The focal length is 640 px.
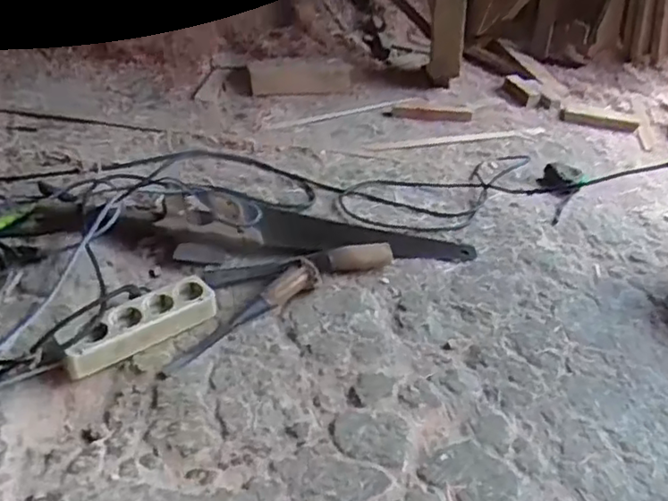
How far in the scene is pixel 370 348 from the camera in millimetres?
857

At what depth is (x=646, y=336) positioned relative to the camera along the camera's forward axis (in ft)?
3.00

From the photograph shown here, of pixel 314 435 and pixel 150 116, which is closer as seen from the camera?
pixel 314 435

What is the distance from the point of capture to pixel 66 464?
68.2cm

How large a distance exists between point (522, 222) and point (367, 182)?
0.975 ft

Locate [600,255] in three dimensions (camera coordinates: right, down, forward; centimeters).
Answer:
(45.8, 0.8, 109.7)

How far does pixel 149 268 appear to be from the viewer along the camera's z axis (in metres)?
0.97

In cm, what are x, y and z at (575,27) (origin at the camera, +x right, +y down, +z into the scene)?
(68.1, -63.0, 178.6)

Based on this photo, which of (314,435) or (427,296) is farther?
(427,296)

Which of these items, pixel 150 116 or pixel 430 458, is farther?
pixel 150 116

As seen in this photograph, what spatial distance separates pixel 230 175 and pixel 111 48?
63.1cm

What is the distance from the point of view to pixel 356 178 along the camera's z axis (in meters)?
1.24

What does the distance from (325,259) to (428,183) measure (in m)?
0.35

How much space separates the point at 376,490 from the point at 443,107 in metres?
1.03

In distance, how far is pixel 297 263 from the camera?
0.93 metres

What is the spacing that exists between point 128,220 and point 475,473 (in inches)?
25.65

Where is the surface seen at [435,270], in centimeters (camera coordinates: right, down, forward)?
(16.1, 3.2, 101.3)

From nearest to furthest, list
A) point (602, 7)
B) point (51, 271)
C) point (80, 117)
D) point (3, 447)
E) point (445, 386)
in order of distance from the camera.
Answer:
point (3, 447) → point (445, 386) → point (51, 271) → point (80, 117) → point (602, 7)

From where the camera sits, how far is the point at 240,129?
137.5cm

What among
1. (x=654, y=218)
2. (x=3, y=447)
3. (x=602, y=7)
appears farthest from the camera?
(x=602, y=7)

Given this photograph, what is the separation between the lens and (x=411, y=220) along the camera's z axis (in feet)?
3.69

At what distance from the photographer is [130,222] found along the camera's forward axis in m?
1.03

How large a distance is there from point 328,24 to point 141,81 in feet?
1.71
